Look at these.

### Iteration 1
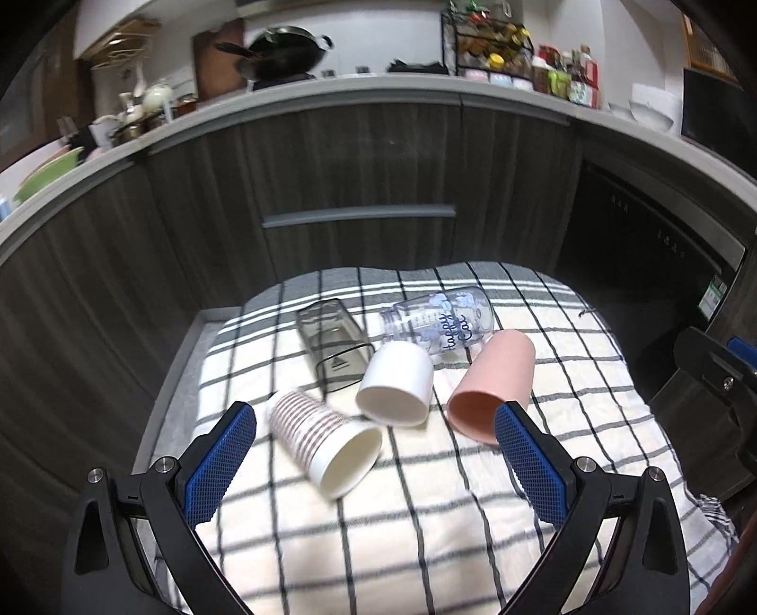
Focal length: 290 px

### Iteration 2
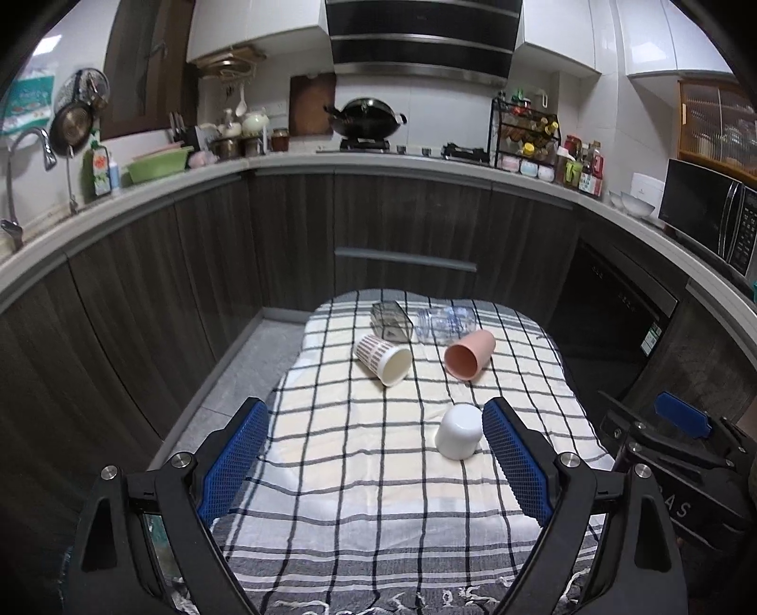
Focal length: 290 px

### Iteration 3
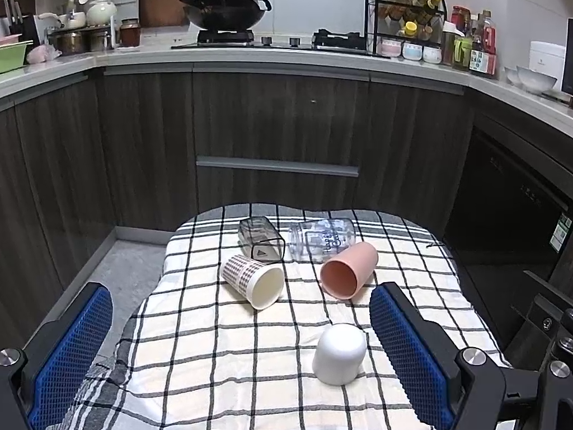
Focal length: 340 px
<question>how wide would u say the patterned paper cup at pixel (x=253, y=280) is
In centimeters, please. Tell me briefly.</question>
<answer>The patterned paper cup at pixel (x=253, y=280): about 6.3 cm.</answer>
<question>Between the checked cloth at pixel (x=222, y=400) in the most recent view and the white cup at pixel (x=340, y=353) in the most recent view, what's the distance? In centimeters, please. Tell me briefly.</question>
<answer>Estimated: 15.8 cm.</answer>
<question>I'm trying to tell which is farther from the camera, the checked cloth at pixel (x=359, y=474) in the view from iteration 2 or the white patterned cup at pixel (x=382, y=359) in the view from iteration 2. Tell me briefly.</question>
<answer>The white patterned cup, by depth.</answer>
